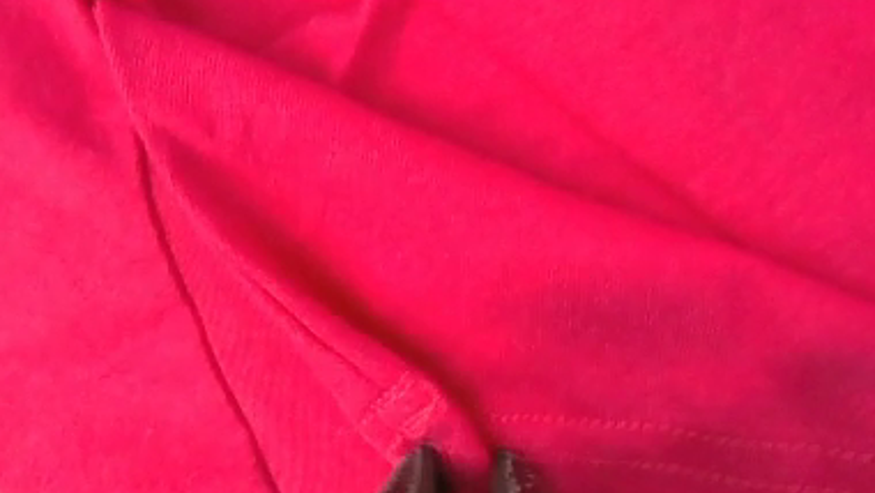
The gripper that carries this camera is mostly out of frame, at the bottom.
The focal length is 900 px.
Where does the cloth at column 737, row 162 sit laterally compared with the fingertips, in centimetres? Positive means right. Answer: 4.2
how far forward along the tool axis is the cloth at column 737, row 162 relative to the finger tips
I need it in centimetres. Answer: 2.9
